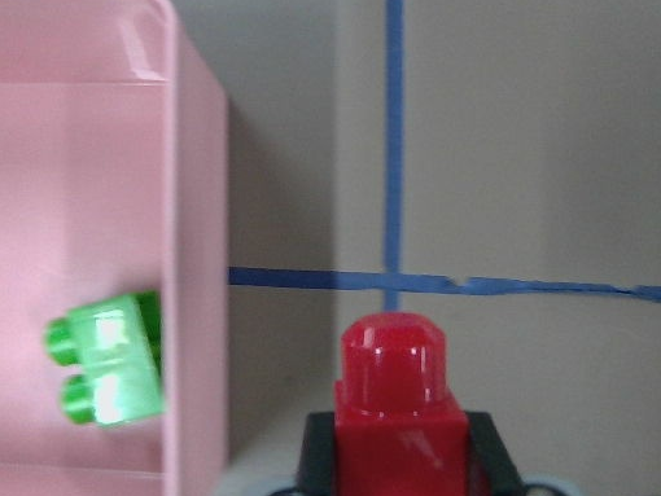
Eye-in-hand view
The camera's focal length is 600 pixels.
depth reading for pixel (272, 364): 13.4 in
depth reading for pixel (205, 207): 11.7 in
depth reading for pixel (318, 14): 13.2 in
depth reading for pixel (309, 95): 13.2 in
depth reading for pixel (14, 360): 14.0 in
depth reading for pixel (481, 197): 12.8 in
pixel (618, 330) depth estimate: 12.5 in
